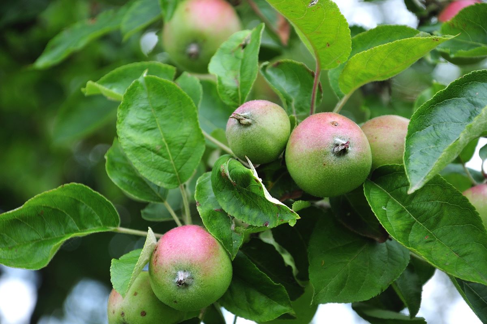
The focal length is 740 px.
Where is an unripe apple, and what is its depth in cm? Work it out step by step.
Location: (189, 268)
Edge pixels: (182, 226), (195, 309)
Size in pixels = sqrt((195 - 182)**2 + (309 - 226)**2) = 84 px
Real size ~ 4.3 cm
Distance from the camera = focal length * real size / size in pixels = 740 * 4.3 / 84 = 37.9 cm
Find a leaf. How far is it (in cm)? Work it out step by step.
Location: (160, 131)
Edge pixels: (141, 77), (178, 185)
Size in pixels = sqrt((178 - 141)**2 + (185 - 77)**2) = 114 px
Real size ~ 6.4 cm
Distance from the camera = focal length * real size / size in pixels = 740 * 6.4 / 114 = 41.5 cm
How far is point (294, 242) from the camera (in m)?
0.442
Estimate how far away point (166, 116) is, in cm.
41.8
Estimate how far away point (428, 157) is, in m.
0.352
